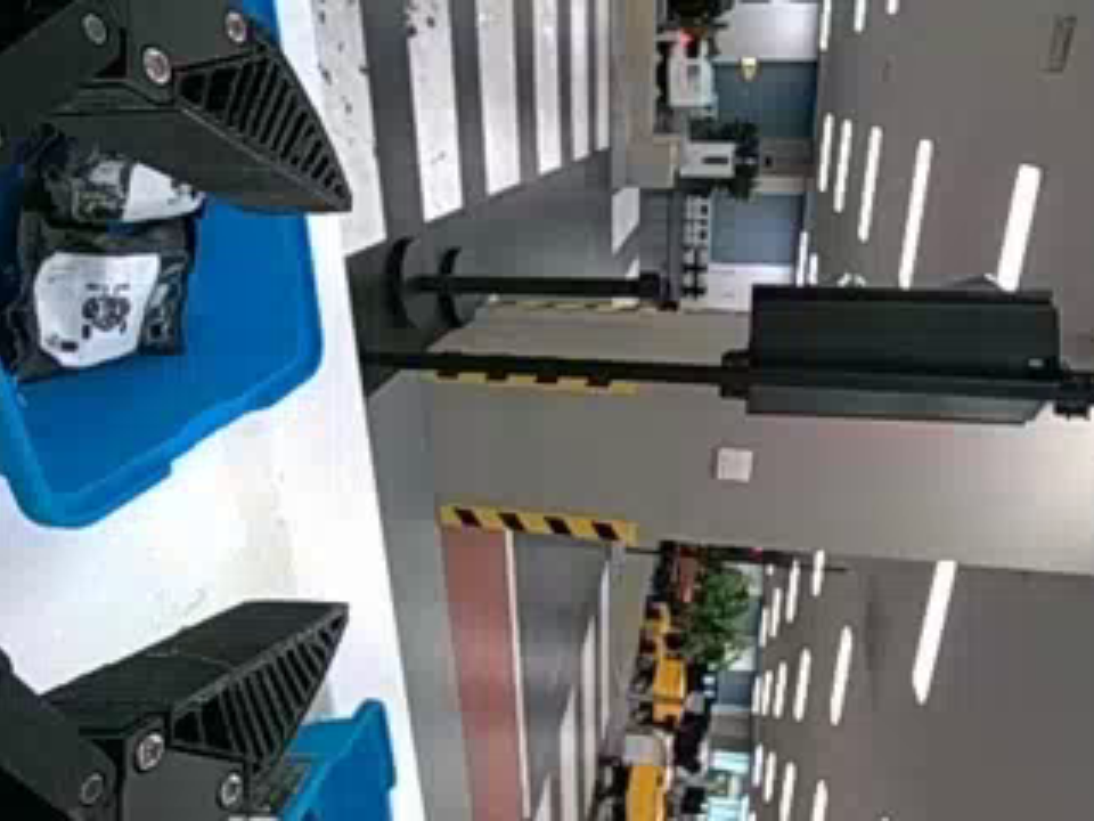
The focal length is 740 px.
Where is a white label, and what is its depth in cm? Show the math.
Position in the image: (90, 289)
Edge pixels: (97, 258), (97, 364)
Size in pixels = 364 - 258 = 106 px
Physical size ~ 5.6 cm
Depth = focal length * physical size / size in pixels = 740 * 5.6 / 106 = 39.1 cm
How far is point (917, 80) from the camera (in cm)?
675.7
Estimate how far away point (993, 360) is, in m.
1.729
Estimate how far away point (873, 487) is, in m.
2.663
